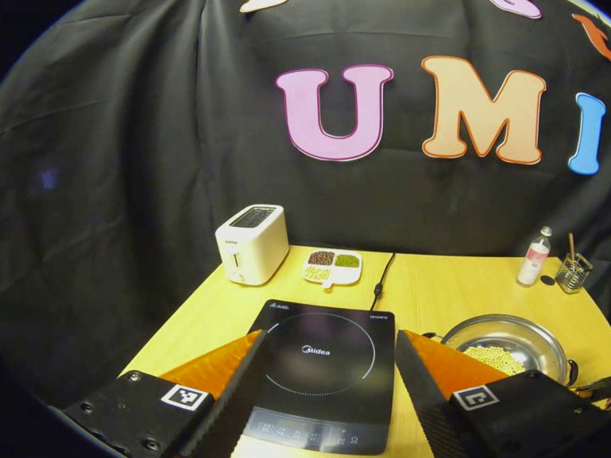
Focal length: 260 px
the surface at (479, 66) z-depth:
0.372 m.
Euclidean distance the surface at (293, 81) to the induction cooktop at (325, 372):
0.727 m.
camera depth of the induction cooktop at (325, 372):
0.334 m.
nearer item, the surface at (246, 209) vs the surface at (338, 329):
The surface at (338, 329).
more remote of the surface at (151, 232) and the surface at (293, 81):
The surface at (151, 232).
